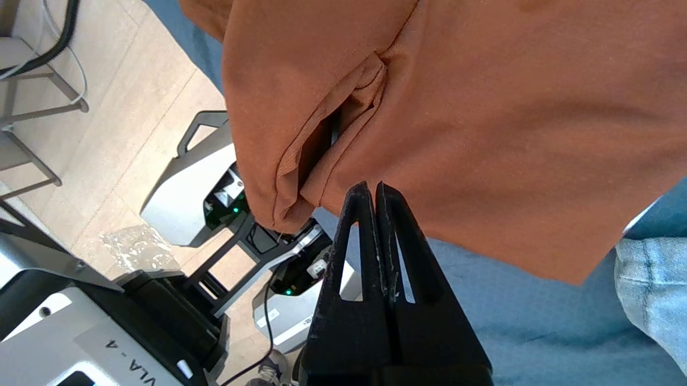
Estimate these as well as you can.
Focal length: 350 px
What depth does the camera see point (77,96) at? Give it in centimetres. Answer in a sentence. Point (77,96) sits 116.9 cm from the camera.
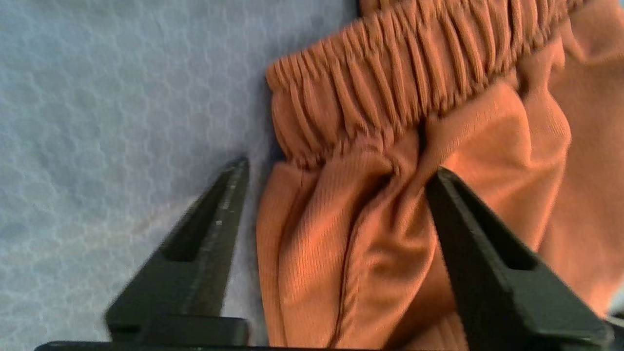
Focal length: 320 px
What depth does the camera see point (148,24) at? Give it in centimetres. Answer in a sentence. Point (148,24) sits 11.0 cm from the camera.
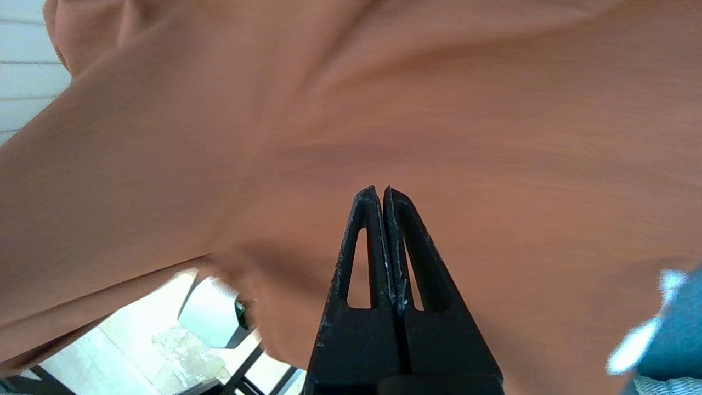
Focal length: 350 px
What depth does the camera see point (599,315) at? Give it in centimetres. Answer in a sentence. Point (599,315) sits 16.3 cm from the camera.
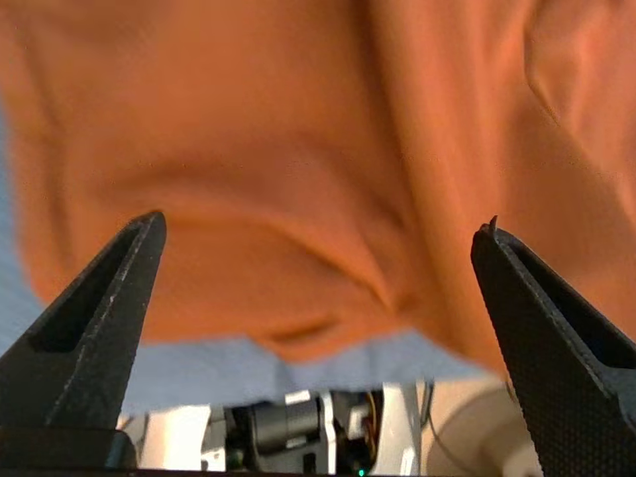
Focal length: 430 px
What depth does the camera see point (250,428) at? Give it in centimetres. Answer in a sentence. Point (250,428) sits 69.0 cm from the camera.
